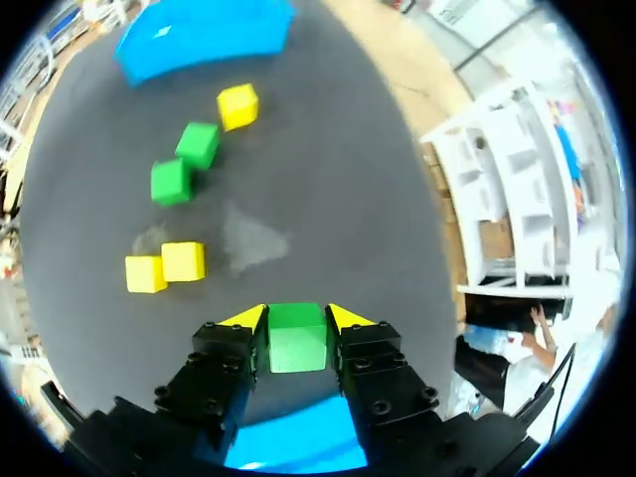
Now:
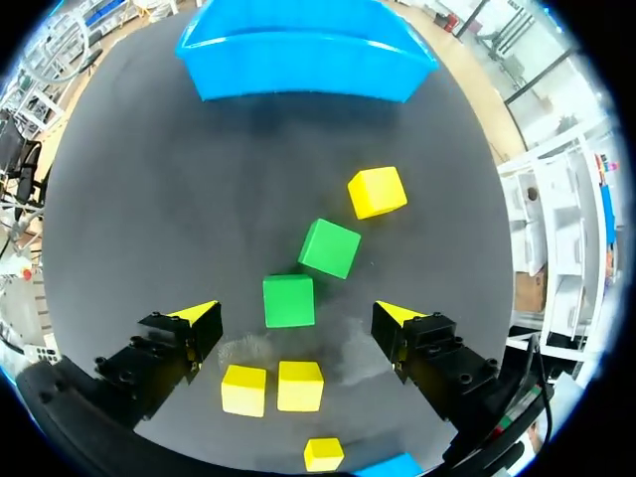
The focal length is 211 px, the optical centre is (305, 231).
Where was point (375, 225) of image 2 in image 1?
[242, 133]
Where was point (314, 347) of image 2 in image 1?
[199, 230]
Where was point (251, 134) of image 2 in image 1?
[162, 97]
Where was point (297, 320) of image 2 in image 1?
[172, 189]
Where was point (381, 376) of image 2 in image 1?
[269, 262]
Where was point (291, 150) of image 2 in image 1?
[185, 100]
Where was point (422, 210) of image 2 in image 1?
[285, 116]
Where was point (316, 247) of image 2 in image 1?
[185, 140]
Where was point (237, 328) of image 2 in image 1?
[144, 225]
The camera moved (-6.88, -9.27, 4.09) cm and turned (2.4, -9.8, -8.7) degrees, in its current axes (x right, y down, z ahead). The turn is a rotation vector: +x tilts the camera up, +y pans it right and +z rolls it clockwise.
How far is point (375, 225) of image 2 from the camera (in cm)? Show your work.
Same point in image 1: (242, 133)
Lens distortion: too large to triangulate
Depth by eye ≈ 15.5 cm
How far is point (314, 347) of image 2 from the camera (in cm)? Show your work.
Same point in image 1: (199, 230)
Lens distortion: too large to triangulate
Depth by eye ≈ 14.0 cm
